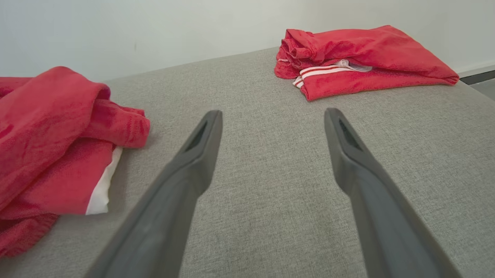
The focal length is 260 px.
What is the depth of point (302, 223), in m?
0.184
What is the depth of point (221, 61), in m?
0.437
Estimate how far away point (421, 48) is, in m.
0.354
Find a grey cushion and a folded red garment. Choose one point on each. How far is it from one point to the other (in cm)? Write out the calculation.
Grey cushion: at (470, 174), depth ~ 20.4 cm
Folded red garment: at (382, 49), depth ~ 32.2 cm
Gap across the image ~ 13.2 cm
Depth gap = 32.2 - 20.4 = 11.8 cm
Straight-line distance = sqrt(gap across the image**2 + depth gap**2) = sqrt(13.2**2 + 11.8**2) = 17.7 cm
